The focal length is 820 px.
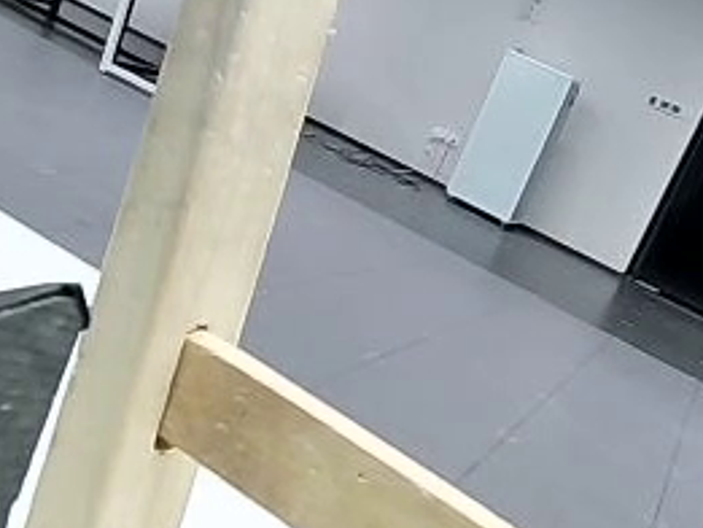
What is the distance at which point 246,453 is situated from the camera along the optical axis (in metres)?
0.19

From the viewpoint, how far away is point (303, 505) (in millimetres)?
183

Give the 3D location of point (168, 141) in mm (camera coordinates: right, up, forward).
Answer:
(-39, 27, 186)

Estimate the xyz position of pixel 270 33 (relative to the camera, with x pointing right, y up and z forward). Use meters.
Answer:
(-0.018, 0.052, 0.189)

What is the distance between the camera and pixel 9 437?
88 mm

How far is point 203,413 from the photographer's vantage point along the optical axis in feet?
0.64

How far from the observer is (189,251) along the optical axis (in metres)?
0.19

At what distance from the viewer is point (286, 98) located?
20.2 centimetres

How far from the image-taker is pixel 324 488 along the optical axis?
181mm

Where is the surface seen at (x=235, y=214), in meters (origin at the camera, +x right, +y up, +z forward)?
(-0.027, 0.012, 0.199)

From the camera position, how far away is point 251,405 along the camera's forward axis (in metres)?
0.19

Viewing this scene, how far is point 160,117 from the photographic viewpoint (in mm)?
188
